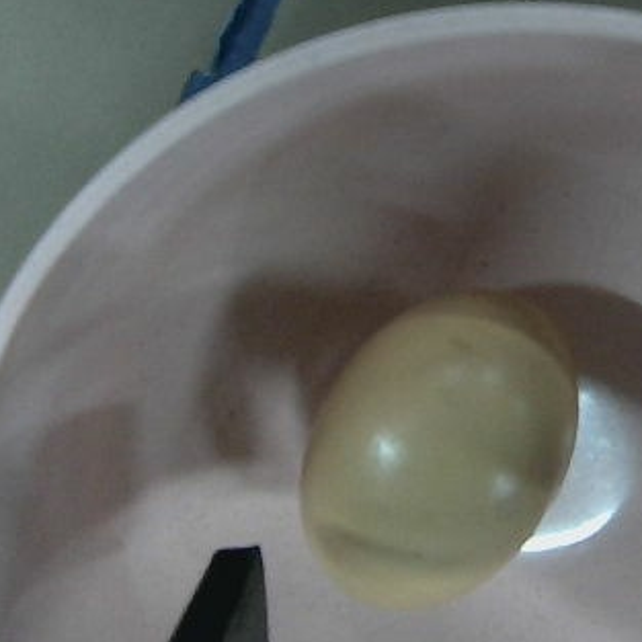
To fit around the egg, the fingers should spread 3.9 cm.
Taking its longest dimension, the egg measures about 5.5 cm.
